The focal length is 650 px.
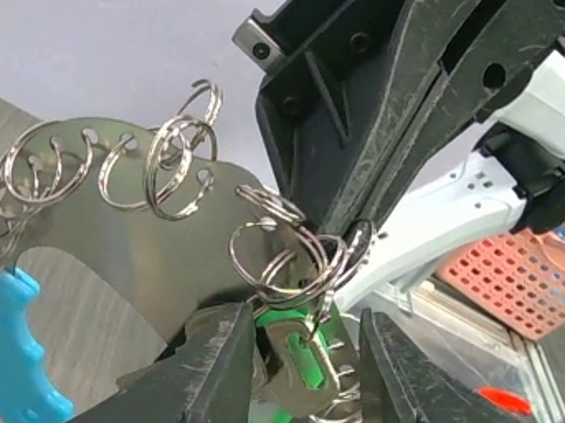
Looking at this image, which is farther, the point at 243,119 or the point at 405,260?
the point at 243,119

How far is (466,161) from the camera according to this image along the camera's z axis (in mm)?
557

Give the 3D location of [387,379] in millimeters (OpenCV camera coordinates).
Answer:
(16, 25, 96)

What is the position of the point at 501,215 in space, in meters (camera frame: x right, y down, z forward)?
(0.181, 0.004, 0.526)

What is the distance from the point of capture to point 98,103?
759mm

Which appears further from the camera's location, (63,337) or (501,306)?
(501,306)

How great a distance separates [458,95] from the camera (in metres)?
0.18

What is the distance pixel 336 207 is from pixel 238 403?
0.06 m

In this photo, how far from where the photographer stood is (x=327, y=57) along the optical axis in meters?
0.21

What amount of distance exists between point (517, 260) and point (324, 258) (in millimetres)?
821

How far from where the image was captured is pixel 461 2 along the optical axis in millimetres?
183

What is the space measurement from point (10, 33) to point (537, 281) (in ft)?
2.48

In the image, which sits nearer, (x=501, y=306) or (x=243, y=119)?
(x=243, y=119)

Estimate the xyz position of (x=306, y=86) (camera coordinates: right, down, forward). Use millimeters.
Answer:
(8, -40, 211)

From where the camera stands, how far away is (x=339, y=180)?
0.17 meters

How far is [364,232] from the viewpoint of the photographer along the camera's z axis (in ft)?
0.54

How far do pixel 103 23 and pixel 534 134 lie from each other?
467mm

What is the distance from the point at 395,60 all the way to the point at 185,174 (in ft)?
0.22

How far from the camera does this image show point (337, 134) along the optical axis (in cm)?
18.2

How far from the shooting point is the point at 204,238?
0.491ft

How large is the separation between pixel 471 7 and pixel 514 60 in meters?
0.02

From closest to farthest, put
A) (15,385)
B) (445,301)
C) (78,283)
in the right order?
(15,385) < (78,283) < (445,301)

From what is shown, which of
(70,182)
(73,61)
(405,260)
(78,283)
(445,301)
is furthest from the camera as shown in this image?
(445,301)
